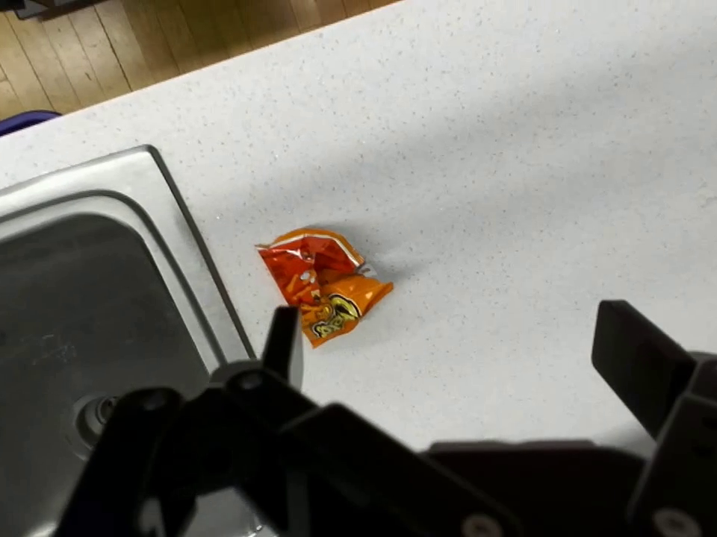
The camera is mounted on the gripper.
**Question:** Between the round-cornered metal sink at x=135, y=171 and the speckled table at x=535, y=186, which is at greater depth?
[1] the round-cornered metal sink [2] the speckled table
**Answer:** 2

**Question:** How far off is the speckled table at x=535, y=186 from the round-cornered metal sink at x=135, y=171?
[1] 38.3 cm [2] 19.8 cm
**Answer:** 1

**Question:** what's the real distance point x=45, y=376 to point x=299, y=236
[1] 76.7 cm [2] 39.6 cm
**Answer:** 2

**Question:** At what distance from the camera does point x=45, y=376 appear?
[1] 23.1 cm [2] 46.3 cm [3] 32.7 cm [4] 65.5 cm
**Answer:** 4

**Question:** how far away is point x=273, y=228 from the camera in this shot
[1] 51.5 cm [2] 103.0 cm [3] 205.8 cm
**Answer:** 1

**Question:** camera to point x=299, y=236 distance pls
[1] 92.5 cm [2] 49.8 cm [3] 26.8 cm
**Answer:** 2

